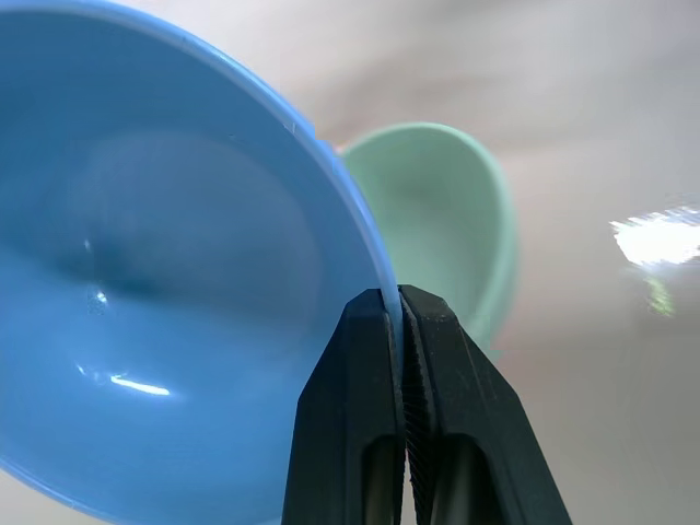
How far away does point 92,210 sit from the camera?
133 millimetres

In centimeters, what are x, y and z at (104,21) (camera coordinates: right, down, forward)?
(-4.0, -3.9, 6.9)

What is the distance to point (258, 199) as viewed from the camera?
0.116 metres

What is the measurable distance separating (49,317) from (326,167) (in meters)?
0.121

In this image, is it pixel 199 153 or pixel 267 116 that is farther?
pixel 199 153

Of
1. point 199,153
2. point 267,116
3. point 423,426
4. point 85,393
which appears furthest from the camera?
point 85,393

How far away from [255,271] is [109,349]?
0.210 ft

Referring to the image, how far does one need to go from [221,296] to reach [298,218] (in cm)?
4.2

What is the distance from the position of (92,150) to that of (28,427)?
0.090 metres

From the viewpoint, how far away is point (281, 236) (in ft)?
0.390

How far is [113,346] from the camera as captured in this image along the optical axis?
14.7cm

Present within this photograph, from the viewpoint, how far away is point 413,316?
78 mm

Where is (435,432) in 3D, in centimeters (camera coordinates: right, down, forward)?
(1.2, 2.4, 6.1)

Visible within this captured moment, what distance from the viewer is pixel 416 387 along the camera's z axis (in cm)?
6.9

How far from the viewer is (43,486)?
13.2 centimetres

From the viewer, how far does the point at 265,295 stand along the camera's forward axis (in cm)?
13.0

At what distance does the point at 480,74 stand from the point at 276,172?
0.221m

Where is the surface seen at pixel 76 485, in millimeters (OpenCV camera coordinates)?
(-86, 69, 133)

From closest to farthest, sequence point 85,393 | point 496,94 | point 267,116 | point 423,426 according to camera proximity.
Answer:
point 423,426
point 267,116
point 85,393
point 496,94

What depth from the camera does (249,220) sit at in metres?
0.120

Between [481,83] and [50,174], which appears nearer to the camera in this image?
[50,174]

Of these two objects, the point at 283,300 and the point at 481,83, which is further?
the point at 481,83
